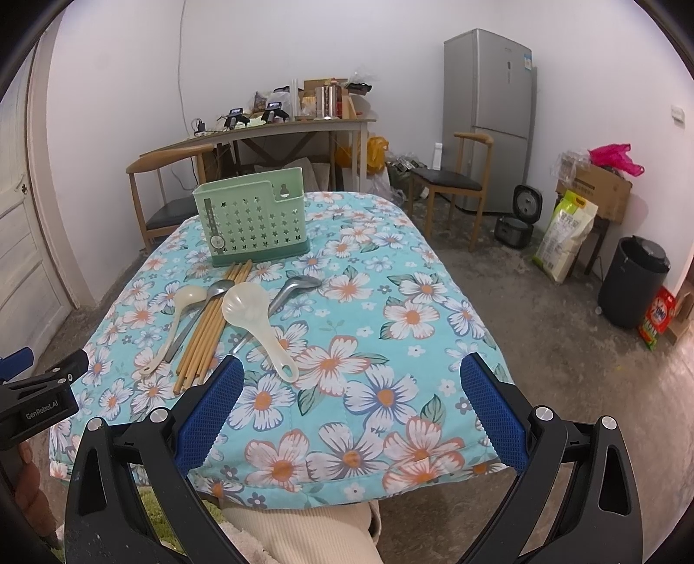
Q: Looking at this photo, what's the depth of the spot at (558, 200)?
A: 1279 mm
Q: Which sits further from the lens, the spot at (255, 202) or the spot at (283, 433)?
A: the spot at (255, 202)
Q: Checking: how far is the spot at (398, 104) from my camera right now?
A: 1968 mm
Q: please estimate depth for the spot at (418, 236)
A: 510 mm
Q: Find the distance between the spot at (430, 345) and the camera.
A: 270 mm
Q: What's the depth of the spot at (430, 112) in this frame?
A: 2020 mm
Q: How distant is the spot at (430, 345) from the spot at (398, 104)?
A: 2410 mm
